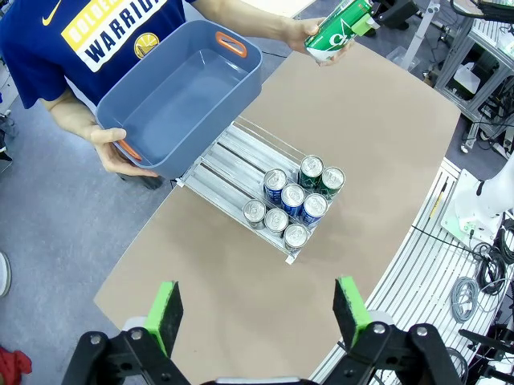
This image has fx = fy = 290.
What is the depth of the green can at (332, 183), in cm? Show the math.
Real span: about 4.9 cm
Endpoints: (321, 178), (341, 188)
Span in the image = sqrt((341 - 321)^2 + (188 - 178)^2) = 22 px
Depth = focal length * real span / span in the image = 290 * 4.9 / 22 = 64.6 cm
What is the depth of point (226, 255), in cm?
72.9
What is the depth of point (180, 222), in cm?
76.1
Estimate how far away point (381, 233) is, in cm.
71.5
